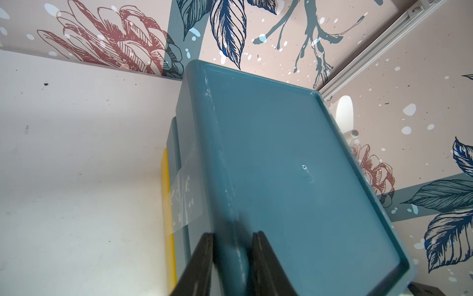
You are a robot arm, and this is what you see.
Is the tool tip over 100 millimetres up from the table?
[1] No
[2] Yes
2
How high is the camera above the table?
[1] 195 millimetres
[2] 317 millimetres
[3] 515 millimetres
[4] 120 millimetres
2
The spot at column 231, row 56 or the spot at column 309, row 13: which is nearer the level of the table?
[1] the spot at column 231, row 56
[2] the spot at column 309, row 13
1
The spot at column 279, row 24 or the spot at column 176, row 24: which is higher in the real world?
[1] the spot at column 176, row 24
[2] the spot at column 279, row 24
2
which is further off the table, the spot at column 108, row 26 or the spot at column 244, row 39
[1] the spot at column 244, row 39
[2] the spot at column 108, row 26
1
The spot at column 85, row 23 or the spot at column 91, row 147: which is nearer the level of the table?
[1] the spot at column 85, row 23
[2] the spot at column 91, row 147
2
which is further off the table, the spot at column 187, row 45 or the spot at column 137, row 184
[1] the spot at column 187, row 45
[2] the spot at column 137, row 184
1
